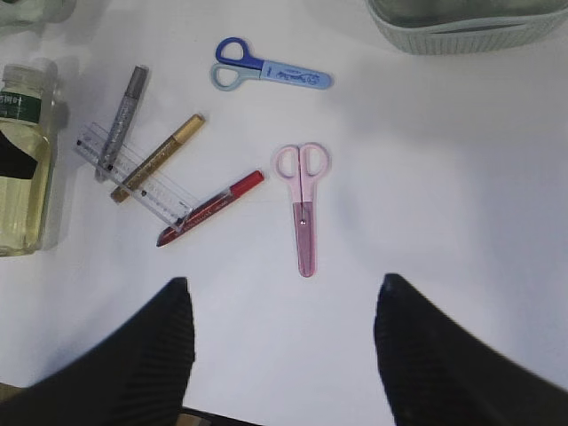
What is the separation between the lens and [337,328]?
0.394 m

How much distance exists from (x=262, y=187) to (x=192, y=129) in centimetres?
9.5

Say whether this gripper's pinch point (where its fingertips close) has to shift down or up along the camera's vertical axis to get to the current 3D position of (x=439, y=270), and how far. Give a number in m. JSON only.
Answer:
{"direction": "down", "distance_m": 0.037}

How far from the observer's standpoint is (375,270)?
0.385m

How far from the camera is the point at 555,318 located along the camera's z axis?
1.116 ft

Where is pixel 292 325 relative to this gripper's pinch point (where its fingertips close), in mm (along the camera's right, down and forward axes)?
(7, 95, 287)

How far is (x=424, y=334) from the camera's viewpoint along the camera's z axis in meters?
0.086

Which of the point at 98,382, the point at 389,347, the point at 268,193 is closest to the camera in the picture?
the point at 98,382

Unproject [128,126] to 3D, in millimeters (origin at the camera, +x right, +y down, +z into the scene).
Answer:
(-170, -75, 472)

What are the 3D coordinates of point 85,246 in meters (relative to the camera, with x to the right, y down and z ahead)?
(-0.223, 0.056, 0.489)

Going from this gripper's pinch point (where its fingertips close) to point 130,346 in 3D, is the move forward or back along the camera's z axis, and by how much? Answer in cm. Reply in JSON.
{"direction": "back", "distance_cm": 3.9}

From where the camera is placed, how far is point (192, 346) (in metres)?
0.118

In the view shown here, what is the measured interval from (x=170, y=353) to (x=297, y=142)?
0.330 meters

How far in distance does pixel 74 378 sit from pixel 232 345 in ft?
1.225

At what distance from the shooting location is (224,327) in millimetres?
431

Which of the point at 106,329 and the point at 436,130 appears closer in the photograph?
the point at 436,130

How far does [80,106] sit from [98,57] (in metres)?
0.058

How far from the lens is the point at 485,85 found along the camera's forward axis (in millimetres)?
362

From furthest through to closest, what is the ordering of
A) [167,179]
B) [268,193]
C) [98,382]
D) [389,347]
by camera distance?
[167,179] → [268,193] → [389,347] → [98,382]

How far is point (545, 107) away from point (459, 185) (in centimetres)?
8.7

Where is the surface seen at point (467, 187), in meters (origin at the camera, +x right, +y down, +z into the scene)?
(0.151, -0.007, 0.364)

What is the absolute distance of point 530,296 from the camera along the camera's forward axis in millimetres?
346

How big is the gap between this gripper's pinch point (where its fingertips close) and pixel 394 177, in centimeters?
28.2

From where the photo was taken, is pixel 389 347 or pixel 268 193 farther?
pixel 268 193

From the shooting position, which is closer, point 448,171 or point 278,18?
point 448,171

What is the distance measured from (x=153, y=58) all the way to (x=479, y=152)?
1.114ft

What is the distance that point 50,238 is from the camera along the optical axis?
506 mm
